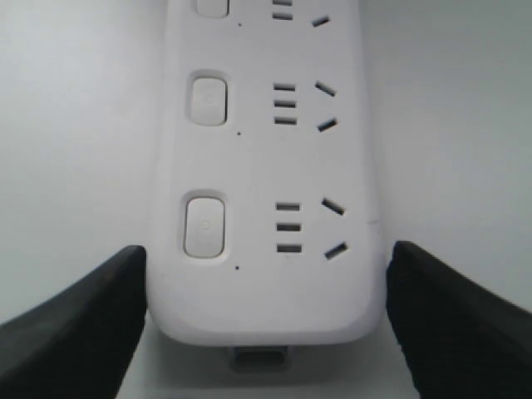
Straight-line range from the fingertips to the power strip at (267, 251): 1.2cm.
